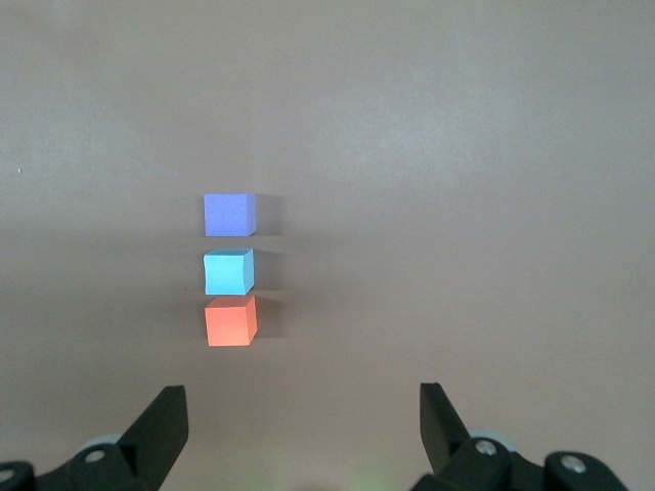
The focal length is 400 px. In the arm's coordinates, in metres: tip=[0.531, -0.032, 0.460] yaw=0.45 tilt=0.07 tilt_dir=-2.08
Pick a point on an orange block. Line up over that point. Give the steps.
Orange block: at (230, 316)
Where the gripper would land: (336, 239)
Gap right in the image: about -0.156 m
Gap up in the image: about -0.108 m
Image right, in the arm's axes = (cos(yaw), sin(yaw)) = (cos(0.45), sin(0.45)) = (0.900, 0.435)
Image up, in the arm's axes = (-sin(yaw), cos(yaw)) = (-0.435, 0.900)
Move = gap right * image right + gap up * image up = -0.156 * (0.900, 0.435) + (-0.108) * (-0.435, 0.900) = (-0.093, -0.165) m
New position = tip + move = (0.531, -0.032) + (-0.093, -0.165) = (0.438, -0.197) m
Distance to move = sqrt((-0.093)^2 + (-0.165)^2) = 0.189 m
Lined up already (within 0.02 m)? 0.189 >= 0.02, so no
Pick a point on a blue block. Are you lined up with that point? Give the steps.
Blue block: at (228, 266)
Where the gripper would land: (336, 239)
Gap right in the image: about -0.153 m
Gap up in the image: about -0.030 m
Image right, in the arm's axes = (cos(yaw), sin(yaw)) = (cos(0.45), sin(0.45)) = (0.900, 0.435)
Image up, in the arm's axes = (-sin(yaw), cos(yaw)) = (-0.435, 0.900)
Move = gap right * image right + gap up * image up = -0.153 * (0.900, 0.435) + (-0.030) * (-0.435, 0.900) = (-0.125, -0.094) m
New position = tip + move = (0.531, -0.032) + (-0.125, -0.094) = (0.406, -0.126) m
Distance to move = sqrt((-0.125)^2 + (-0.094)^2) = 0.156 m
Lined up (within 0.02 m)? 0.156 >= 0.02, so no
